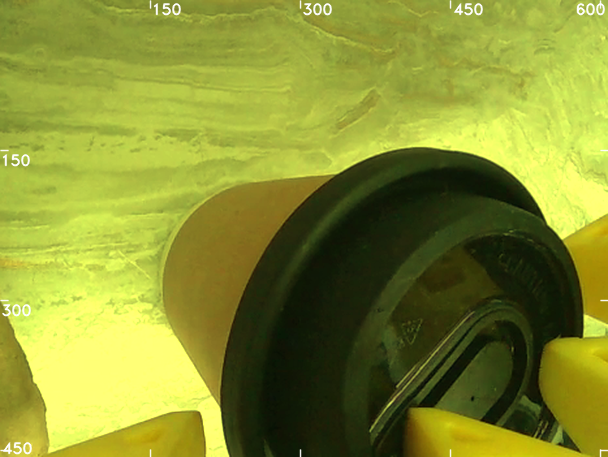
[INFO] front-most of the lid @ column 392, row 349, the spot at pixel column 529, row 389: The lid @ column 392, row 349.
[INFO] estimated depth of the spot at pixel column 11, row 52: 13.9 cm.
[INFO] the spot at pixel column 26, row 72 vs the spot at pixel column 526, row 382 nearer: The spot at pixel column 526, row 382.
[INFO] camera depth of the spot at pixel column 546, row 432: 11.4 cm.
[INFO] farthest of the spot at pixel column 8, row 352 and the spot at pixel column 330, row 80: The spot at pixel column 330, row 80.
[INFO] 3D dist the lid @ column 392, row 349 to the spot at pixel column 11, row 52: 12.8 cm.
